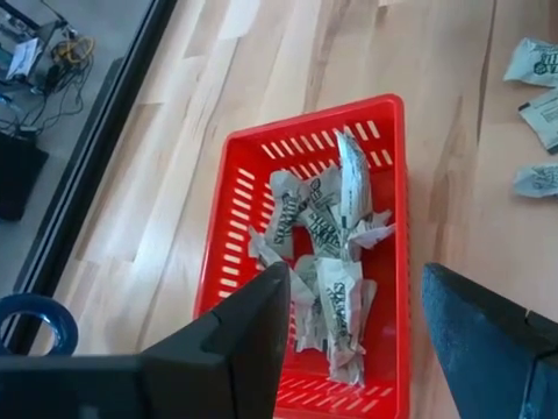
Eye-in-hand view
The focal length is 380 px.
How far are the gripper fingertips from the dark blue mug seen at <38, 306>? roughly 11.4in
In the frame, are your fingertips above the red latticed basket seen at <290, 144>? no
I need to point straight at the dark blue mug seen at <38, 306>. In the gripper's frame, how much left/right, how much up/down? left by 8.9in; down by 4.3in
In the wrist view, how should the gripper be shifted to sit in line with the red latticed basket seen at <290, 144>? left by 1.2in; up by 0.6in
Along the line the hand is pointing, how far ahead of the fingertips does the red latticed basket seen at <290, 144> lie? roughly 5.2in
